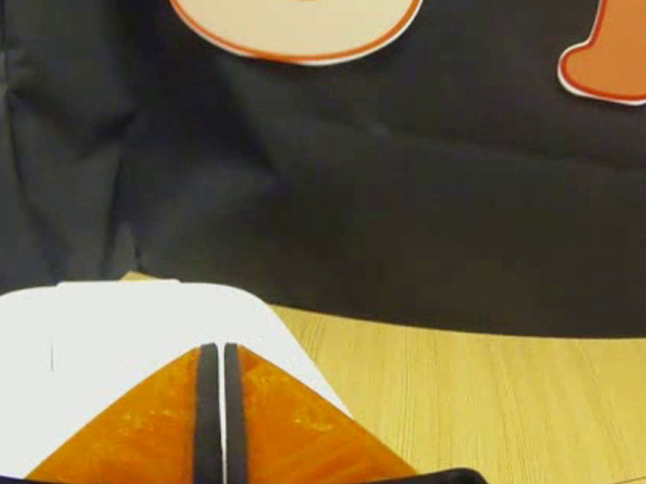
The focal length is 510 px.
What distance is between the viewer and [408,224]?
0.55 metres

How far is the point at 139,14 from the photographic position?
0.52 meters

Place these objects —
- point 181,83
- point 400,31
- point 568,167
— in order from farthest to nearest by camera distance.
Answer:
point 181,83
point 568,167
point 400,31

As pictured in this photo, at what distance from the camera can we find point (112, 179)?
70.7 centimetres

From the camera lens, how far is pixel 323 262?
0.61 meters

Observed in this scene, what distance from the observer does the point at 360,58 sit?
17.25 inches

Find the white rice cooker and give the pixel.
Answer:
[61,364]

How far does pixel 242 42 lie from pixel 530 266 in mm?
443

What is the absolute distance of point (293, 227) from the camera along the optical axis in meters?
0.58

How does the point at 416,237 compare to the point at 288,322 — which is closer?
the point at 416,237

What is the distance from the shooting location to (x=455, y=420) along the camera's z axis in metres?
0.53

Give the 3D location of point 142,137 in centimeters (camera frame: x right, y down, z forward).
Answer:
(-25.1, -16.1, 64.5)

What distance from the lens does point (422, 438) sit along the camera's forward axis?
50.7 centimetres

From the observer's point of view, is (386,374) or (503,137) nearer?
(503,137)

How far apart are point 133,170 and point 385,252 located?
15.28 inches

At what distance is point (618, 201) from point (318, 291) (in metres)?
0.39

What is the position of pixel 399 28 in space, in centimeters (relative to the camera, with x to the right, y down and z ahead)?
(7.7, -21.2, 41.0)
